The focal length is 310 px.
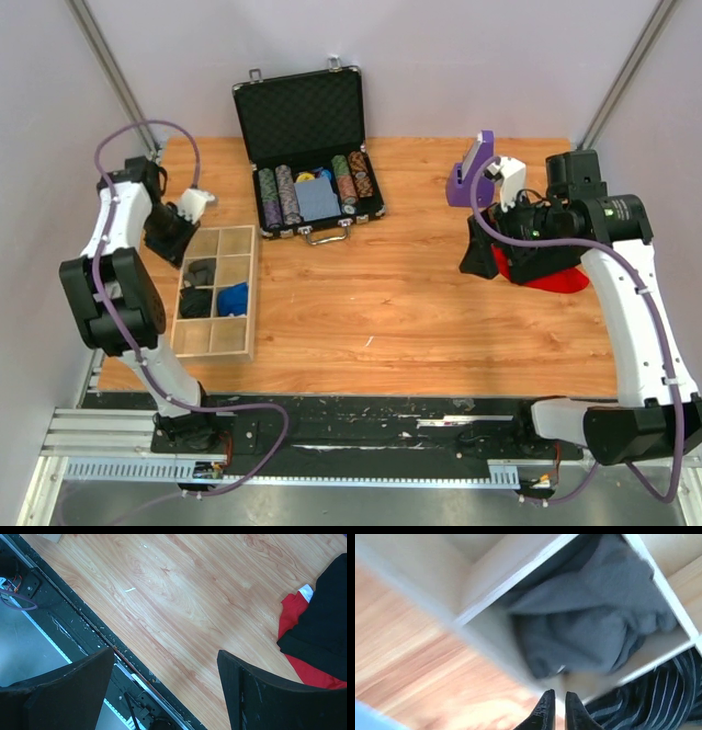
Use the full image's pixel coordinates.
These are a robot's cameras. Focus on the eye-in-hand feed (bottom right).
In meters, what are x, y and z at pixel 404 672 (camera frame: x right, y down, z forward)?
(-0.084, 0.028, 0.221)

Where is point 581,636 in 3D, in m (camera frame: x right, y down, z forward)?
(0.024, 0.002, 0.138)

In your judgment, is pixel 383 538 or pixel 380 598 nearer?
pixel 383 538

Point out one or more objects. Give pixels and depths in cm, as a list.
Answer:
- underwear (586, 605): 12.0 cm

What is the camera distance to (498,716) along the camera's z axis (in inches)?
9.80

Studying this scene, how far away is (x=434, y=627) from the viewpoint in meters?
0.198

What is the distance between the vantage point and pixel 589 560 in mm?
107

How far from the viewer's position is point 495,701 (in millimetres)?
238

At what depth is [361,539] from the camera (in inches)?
4.61

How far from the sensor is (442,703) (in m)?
0.240

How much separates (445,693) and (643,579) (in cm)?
17.5

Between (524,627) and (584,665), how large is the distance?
3.5 centimetres

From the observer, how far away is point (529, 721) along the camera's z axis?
100mm

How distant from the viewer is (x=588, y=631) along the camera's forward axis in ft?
0.444

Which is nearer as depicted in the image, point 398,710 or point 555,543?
point 555,543

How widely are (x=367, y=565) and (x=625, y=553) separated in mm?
89

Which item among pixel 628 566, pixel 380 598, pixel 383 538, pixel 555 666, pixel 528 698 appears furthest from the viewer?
pixel 528 698

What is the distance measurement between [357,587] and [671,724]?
0.185m
